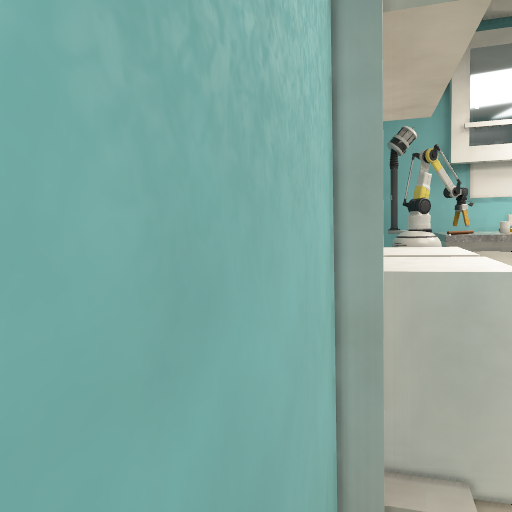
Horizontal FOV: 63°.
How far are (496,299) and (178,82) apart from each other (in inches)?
59.25

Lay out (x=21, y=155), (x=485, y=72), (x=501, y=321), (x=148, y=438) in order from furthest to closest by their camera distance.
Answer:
1. (x=485, y=72)
2. (x=501, y=321)
3. (x=148, y=438)
4. (x=21, y=155)

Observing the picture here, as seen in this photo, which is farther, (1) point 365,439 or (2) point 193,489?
(1) point 365,439

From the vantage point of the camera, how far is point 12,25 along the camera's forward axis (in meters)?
0.161

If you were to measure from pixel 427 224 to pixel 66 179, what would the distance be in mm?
3089

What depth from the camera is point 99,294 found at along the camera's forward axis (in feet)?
0.690

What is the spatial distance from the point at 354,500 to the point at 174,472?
4.320ft

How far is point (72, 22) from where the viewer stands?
0.193 meters

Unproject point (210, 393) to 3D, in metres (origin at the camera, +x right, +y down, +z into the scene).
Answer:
(-0.038, 0.115, 0.348)

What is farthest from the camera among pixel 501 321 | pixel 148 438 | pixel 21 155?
pixel 501 321

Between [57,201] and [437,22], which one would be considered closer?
[57,201]

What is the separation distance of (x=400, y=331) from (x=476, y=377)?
0.997 feet

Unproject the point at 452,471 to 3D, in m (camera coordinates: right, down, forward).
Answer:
(0.735, 0.806, 1.559)

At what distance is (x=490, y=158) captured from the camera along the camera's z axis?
136.37 inches

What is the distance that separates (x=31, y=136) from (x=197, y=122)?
0.172 metres

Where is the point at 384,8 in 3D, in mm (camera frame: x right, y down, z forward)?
(408, -786, 1324)

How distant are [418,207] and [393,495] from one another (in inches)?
79.40

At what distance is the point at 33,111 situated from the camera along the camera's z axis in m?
0.171

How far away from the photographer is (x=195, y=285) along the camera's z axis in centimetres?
32.1

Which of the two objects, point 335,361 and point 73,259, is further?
point 335,361

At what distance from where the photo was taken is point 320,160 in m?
1.020

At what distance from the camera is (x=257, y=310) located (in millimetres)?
484

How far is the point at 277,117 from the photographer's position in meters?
0.585
